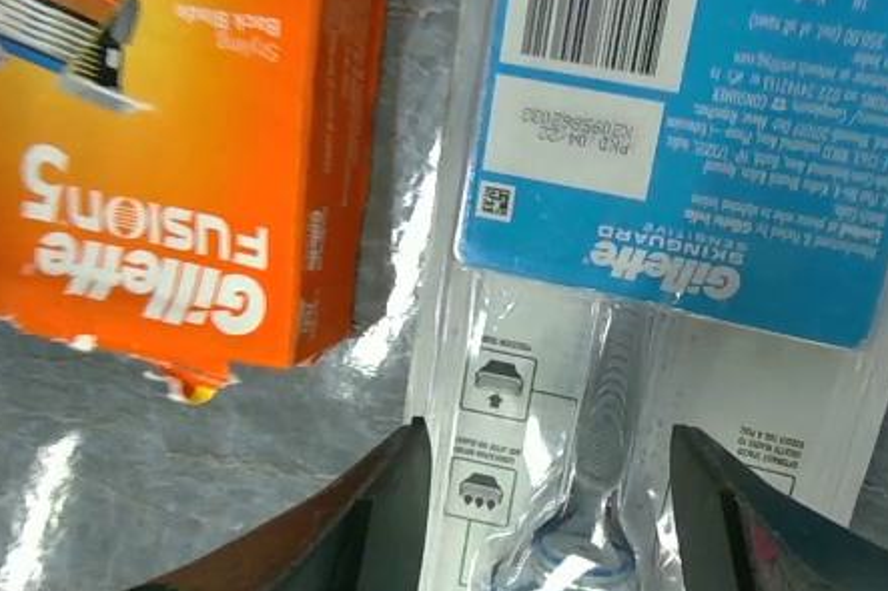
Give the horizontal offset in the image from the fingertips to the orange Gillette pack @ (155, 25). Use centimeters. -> left by 7.8cm
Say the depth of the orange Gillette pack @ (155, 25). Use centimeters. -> 15.5cm
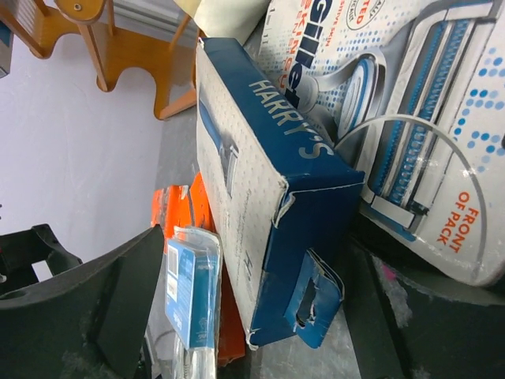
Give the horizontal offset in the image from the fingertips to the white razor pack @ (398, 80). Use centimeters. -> right by 5.5cm
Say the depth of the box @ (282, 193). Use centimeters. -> 10.1cm
